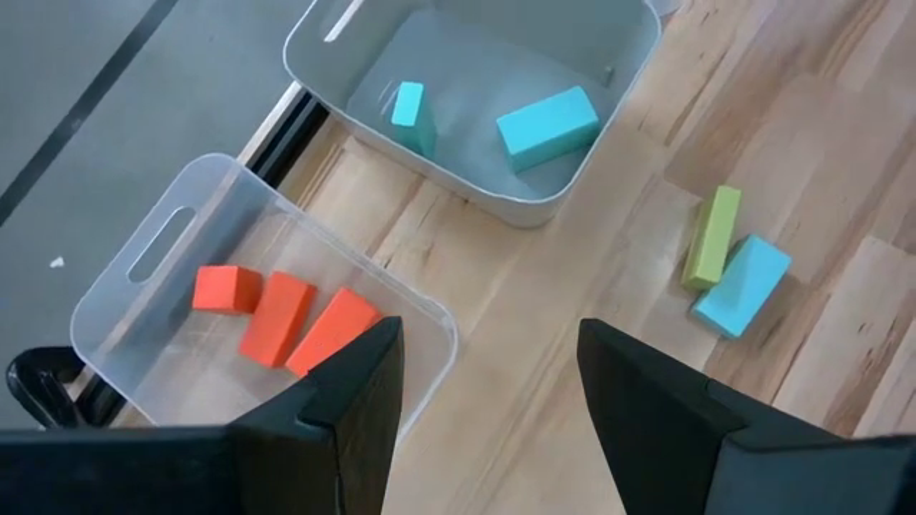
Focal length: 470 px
Q1. Would at least one of these be false in the camera view: 'the red-orange block seen at (351,315) is left of the gripper', 'the gripper is right of the red-orange block seen at (351,315)'?
(a) no
(b) yes
A1. a

Q2. If this picture were rotated 180 degrees, would the light blue bar block seen at (411,116) end up to the left or right of the yellow-green block seen at (704,265)?
(a) right
(b) left
A2. a

Q3. Seen from the camera, which direction should I sweep my arm to get from the yellow-green block seen at (704,265) over to the red-orange block seen at (351,315): right or left?
(a) left
(b) right
A3. a

Q4. If grasping right here misses the light blue bar block seen at (411,116), was the gripper too far to the left or right in the camera view?
(a) left
(b) right
A4. b

